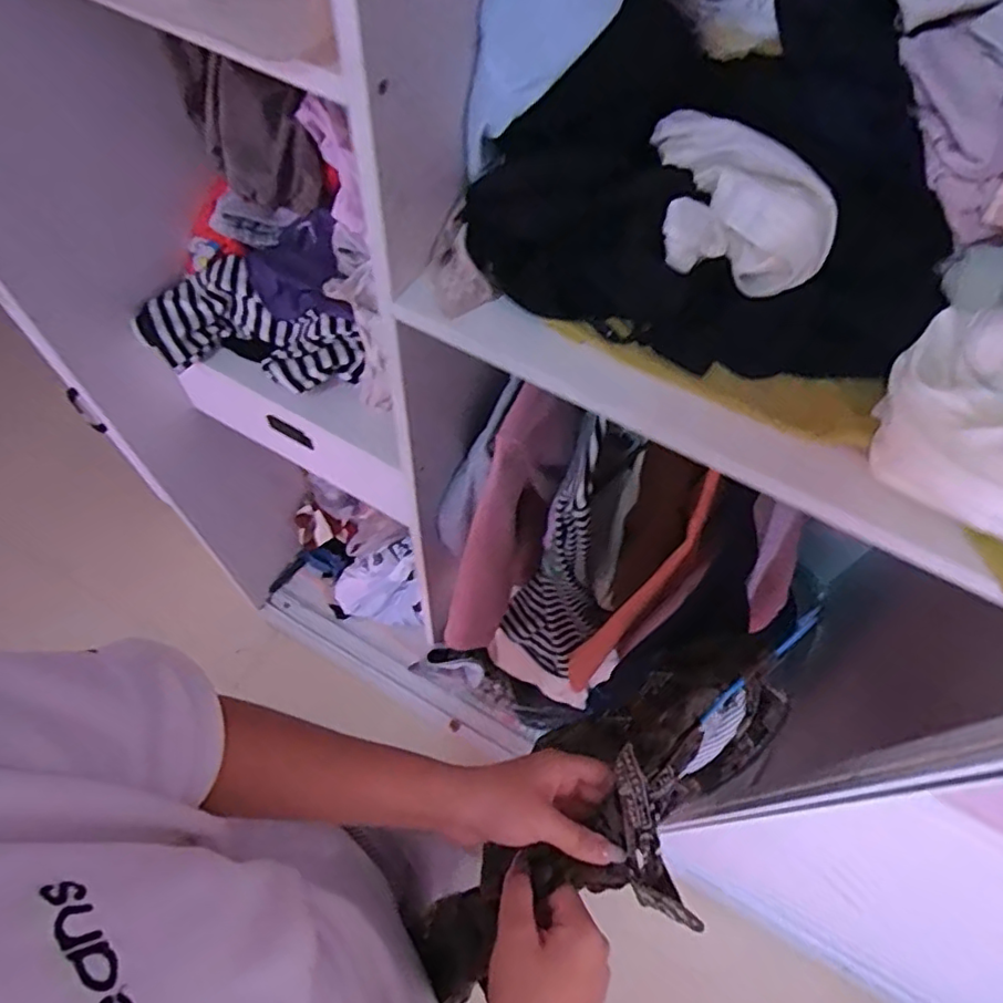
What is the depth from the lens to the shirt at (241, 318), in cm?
78.8
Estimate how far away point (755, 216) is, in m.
0.431
